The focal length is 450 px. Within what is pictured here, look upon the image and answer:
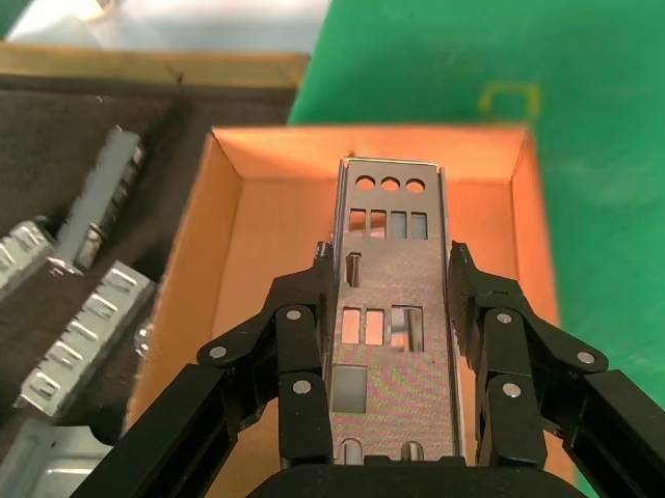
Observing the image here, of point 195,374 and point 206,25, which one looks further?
point 206,25

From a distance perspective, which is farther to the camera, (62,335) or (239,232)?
(62,335)

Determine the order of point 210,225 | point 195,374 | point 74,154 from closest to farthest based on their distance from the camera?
point 195,374
point 210,225
point 74,154

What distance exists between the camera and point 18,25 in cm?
65.9

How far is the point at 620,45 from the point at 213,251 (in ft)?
1.027

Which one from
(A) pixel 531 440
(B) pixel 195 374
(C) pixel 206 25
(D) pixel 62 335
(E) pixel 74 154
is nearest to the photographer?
(A) pixel 531 440

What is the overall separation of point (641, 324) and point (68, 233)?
0.408m

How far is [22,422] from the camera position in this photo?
342 mm

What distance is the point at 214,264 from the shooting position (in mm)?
262

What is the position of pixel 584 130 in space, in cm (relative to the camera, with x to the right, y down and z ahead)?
(16.2, -7.7, 27.7)

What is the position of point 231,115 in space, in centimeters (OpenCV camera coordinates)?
(-9.3, -12.4, 43.0)

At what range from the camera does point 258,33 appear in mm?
553

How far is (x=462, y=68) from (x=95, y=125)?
36.0cm

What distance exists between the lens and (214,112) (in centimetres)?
43.6

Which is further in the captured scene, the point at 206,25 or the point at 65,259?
the point at 206,25

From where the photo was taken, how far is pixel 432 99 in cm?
31.7

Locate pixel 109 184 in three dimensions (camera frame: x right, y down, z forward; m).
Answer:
(-0.185, -0.054, 0.393)

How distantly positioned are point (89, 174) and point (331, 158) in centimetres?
24.3

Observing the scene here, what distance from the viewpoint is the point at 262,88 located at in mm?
434

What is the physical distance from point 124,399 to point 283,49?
40.0cm

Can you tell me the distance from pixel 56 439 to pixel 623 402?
0.355 meters

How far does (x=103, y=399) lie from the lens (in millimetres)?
335

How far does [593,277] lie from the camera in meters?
0.233
